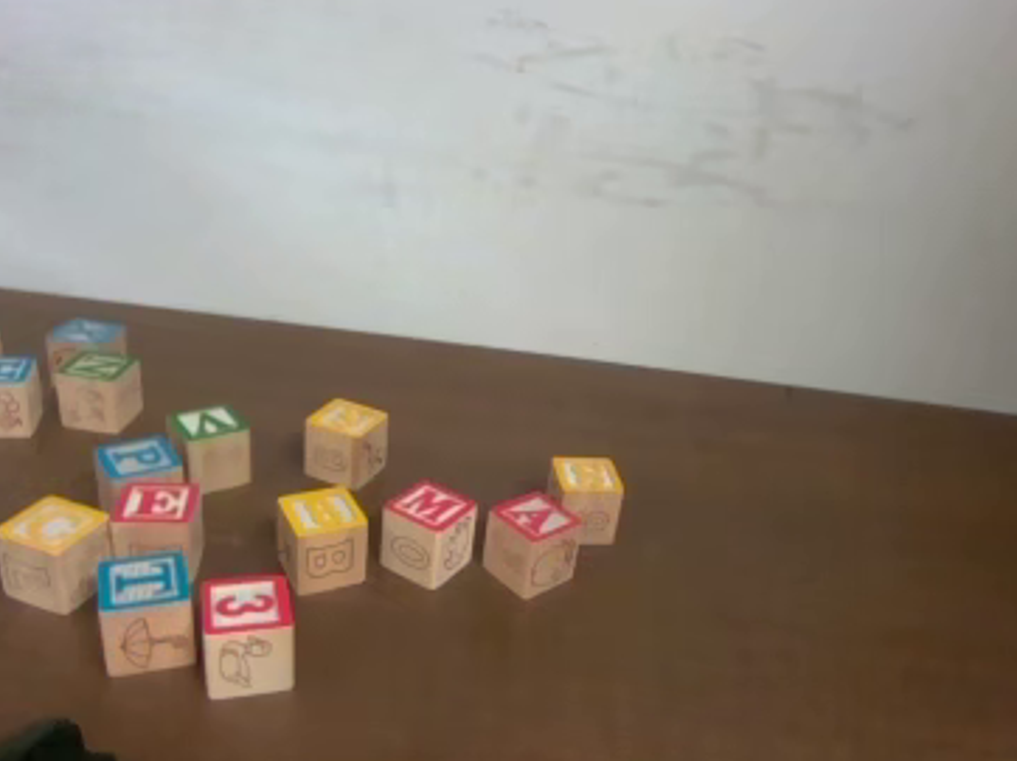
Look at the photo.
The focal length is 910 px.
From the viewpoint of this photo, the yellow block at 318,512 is 15 in away.
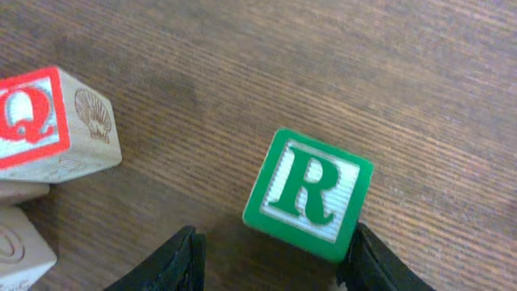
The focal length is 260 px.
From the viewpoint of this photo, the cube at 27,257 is 4 in away.
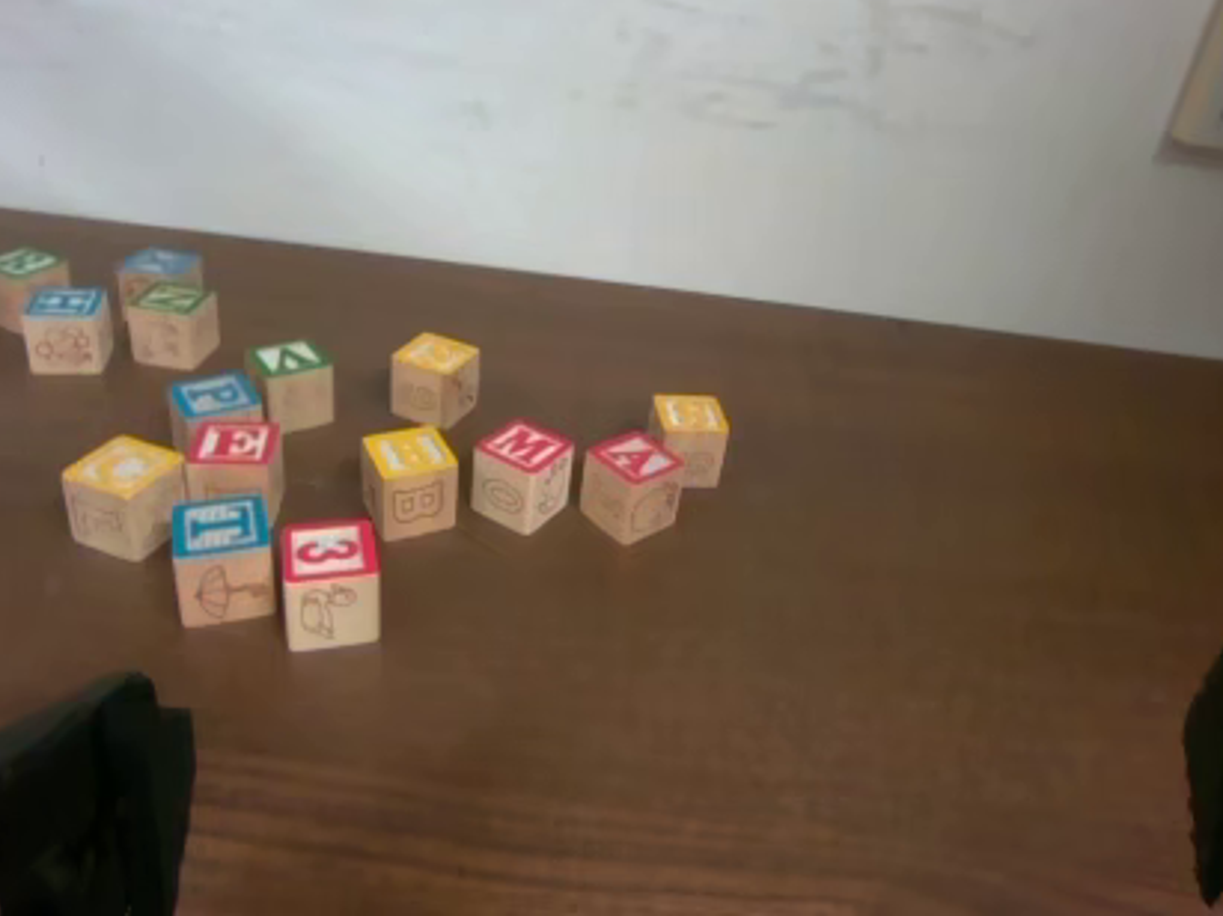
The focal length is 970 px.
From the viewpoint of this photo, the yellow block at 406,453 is 15 in away.
